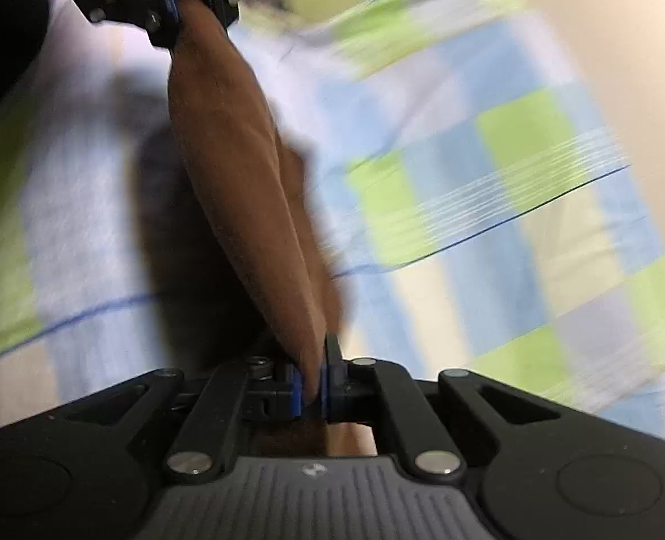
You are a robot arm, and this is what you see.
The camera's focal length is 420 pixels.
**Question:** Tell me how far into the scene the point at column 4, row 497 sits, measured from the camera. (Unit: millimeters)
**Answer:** About 39 mm from the camera.

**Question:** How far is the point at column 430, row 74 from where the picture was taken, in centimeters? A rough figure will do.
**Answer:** 63 cm, roughly.

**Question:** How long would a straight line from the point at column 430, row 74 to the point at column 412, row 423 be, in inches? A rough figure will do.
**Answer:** Somewhere around 27 in.

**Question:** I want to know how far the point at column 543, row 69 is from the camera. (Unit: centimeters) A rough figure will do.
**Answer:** Roughly 58 cm from the viewpoint.

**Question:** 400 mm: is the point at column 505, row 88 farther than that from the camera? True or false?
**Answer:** true

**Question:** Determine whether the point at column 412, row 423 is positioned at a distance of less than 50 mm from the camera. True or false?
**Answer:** false

